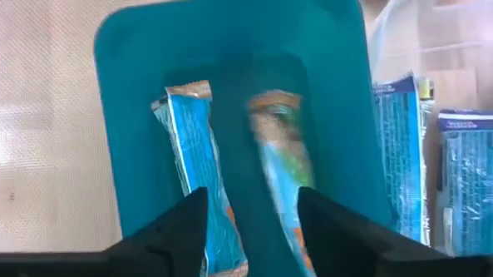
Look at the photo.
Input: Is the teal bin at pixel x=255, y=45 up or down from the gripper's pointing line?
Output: Up.
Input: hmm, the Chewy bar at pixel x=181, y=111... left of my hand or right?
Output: Left.
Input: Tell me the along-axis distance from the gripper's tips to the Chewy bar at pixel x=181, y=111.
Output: 7.5 centimeters.
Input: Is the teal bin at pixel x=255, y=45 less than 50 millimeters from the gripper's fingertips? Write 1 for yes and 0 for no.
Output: 0
